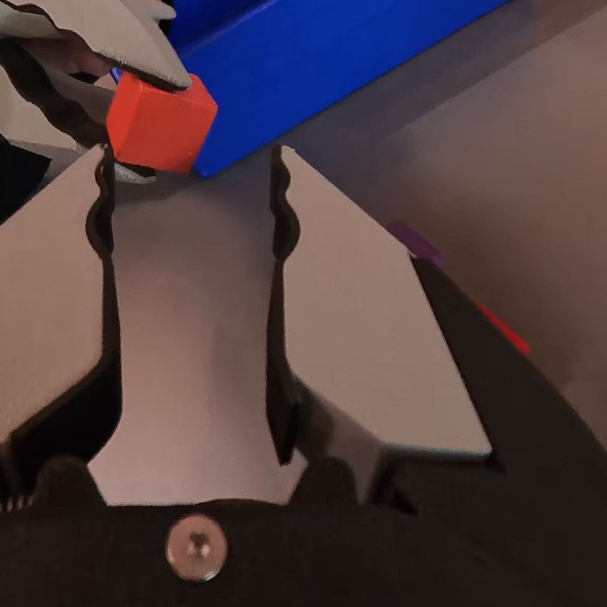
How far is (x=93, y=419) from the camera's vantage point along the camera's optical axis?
7.2 cm

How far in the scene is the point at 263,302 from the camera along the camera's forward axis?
288 mm

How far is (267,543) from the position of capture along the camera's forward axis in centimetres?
5.6

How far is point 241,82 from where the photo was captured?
286 millimetres

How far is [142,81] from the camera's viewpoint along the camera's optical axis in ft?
0.421

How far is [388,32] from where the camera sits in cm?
31.7

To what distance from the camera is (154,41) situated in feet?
0.413

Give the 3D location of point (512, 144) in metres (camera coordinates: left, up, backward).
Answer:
(-0.110, 0.093, -0.302)

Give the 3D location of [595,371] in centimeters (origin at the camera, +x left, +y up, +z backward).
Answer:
(-10.9, -2.1, -24.3)

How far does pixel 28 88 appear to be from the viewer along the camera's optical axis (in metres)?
0.151

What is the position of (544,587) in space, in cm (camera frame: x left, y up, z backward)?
(-2.2, -2.6, -6.4)

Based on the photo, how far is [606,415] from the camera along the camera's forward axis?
0.236 metres
